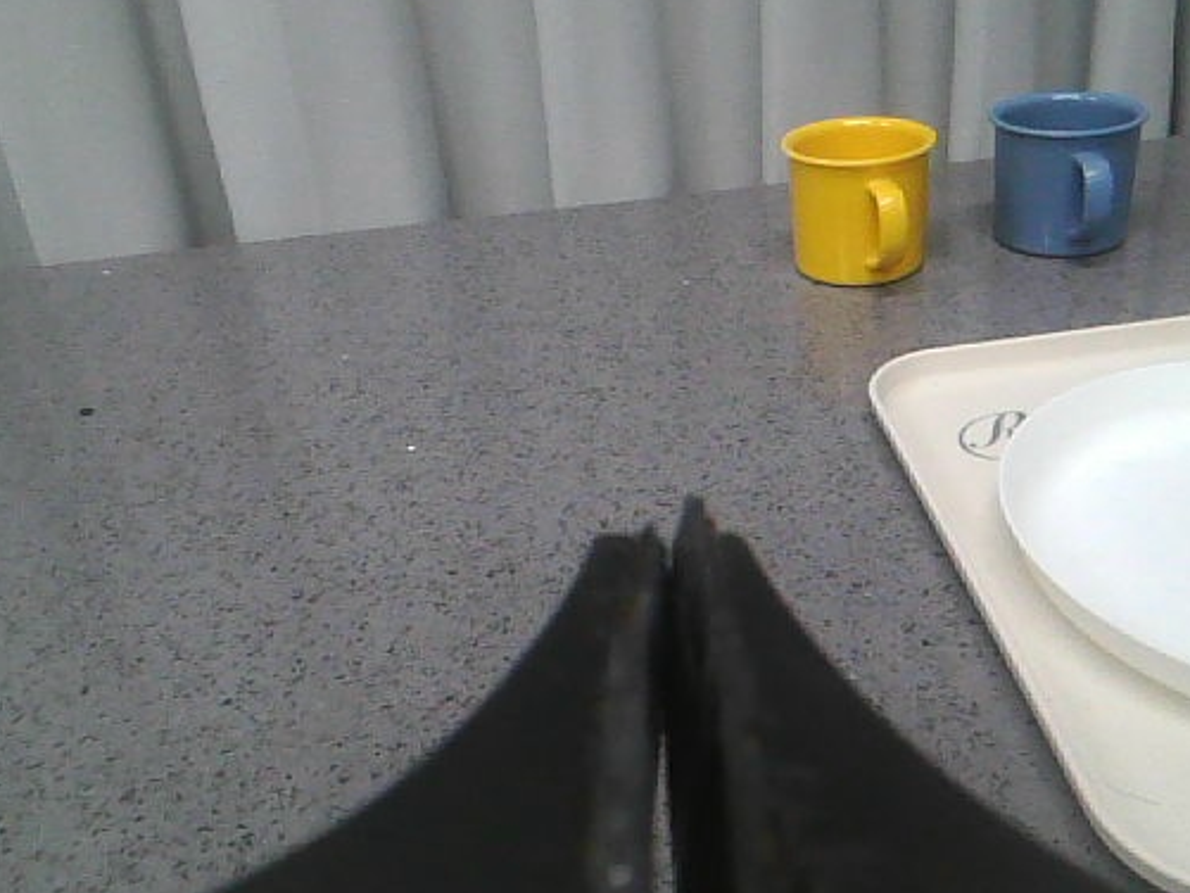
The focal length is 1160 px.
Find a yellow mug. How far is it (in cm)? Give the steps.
Location: (858, 169)
Edges: (792, 200), (927, 200)
Size in pixels = 927 - 792 = 135 px
Physical size: about 6.6 cm
Depth = focal length * physical size / size in pixels = 1160 * 6.6 / 135 = 56.7 cm
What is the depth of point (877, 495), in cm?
41.8
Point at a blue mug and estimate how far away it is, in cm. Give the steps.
Location: (1065, 146)
Edges: (996, 173), (1134, 173)
Size in pixels = 1134 - 996 = 138 px
Physical size: about 6.6 cm
Depth = focal length * physical size / size in pixels = 1160 * 6.6 / 138 = 55.5 cm
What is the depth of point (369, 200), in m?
0.72
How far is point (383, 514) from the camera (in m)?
0.43
